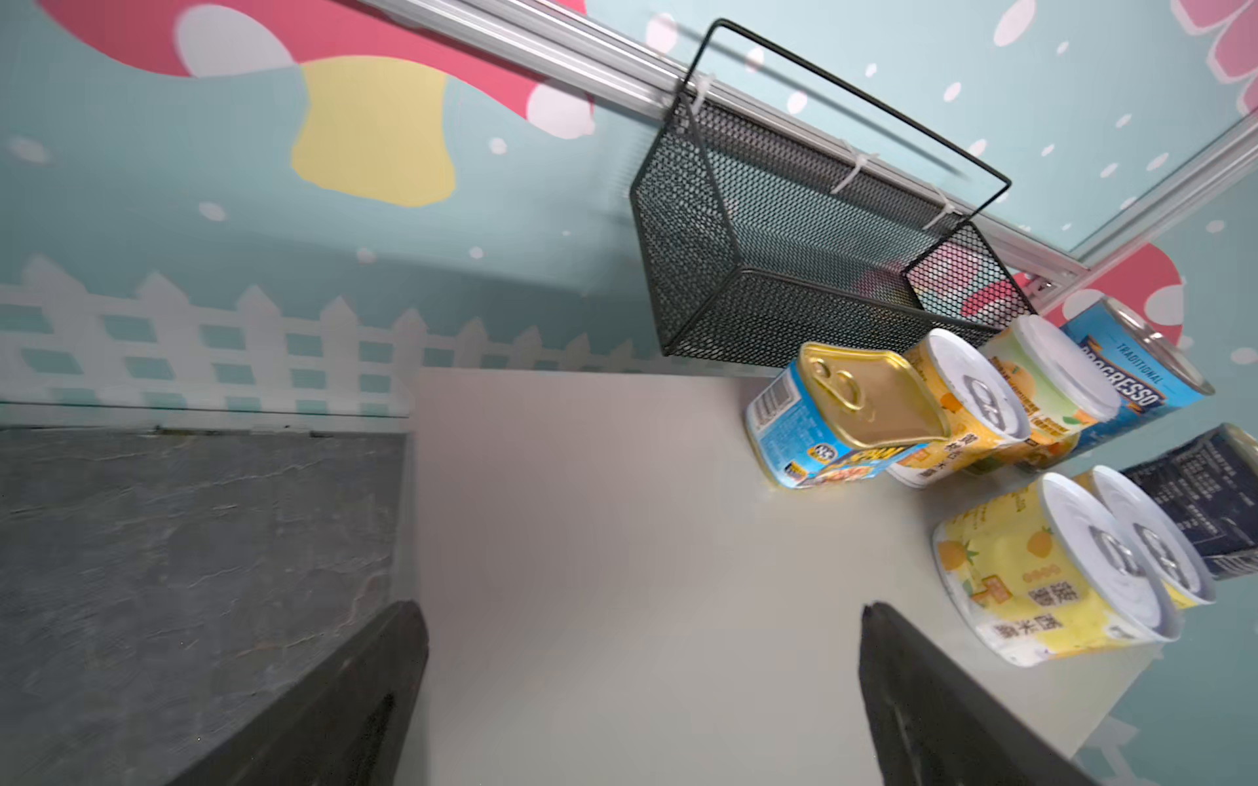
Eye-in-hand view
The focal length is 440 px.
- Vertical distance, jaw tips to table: 6 cm
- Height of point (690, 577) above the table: 0 cm
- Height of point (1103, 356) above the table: 9 cm
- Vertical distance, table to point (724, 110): 7 cm
